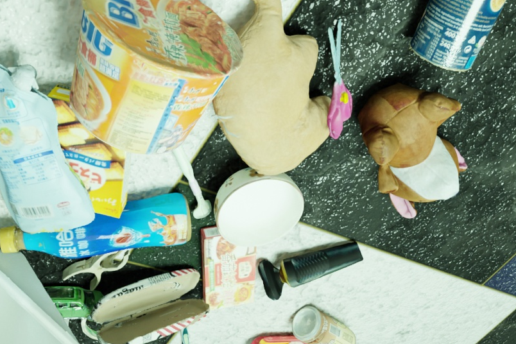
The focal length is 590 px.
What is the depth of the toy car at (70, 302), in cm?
79.1
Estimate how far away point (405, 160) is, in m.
0.682
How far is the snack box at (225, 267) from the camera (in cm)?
84.5
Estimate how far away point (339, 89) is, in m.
0.649
